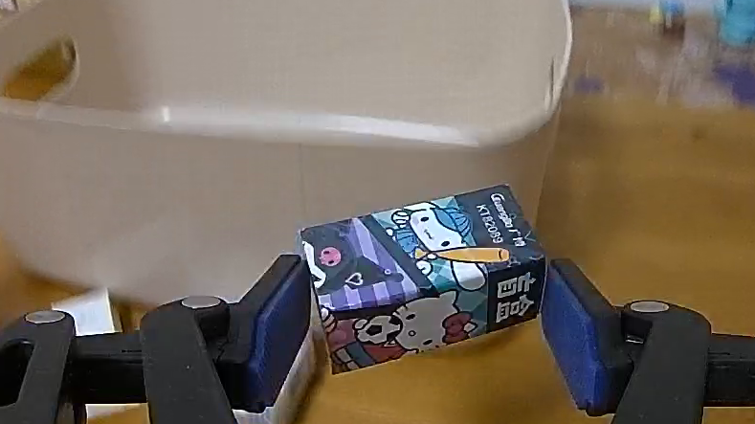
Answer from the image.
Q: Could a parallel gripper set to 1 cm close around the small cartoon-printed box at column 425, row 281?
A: No
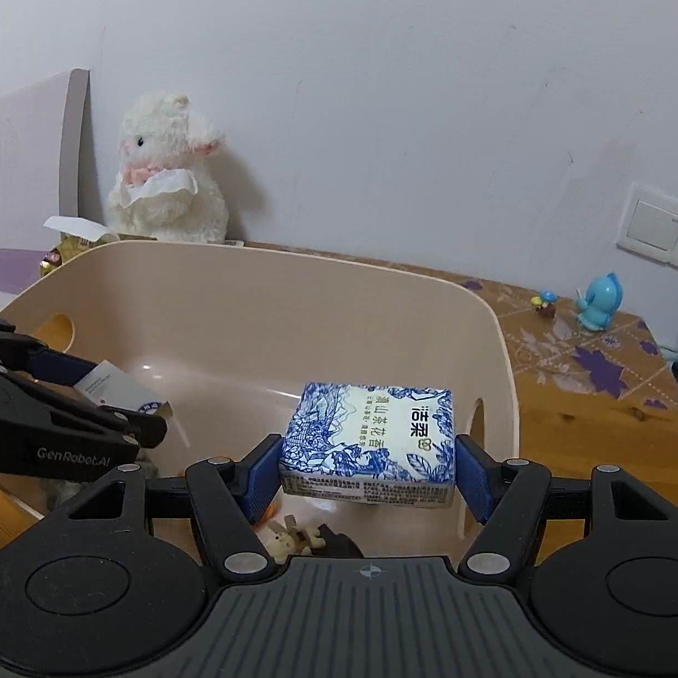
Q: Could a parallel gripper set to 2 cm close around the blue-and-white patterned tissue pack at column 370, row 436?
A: No
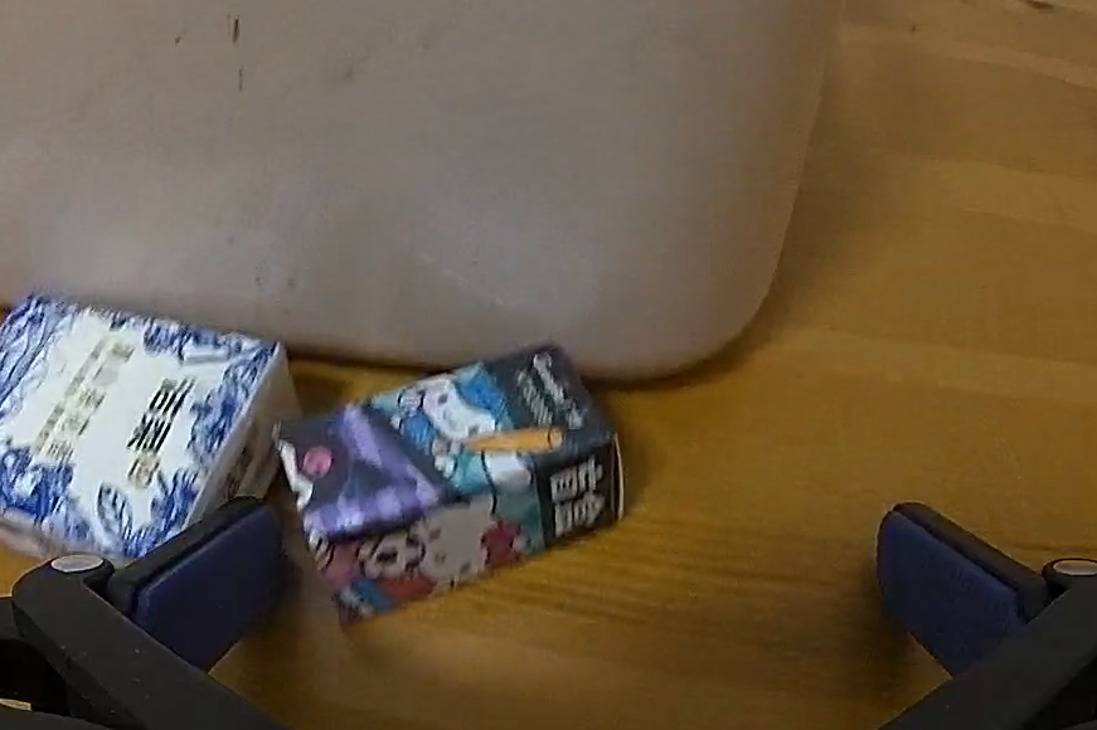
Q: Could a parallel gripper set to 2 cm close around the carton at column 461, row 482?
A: No
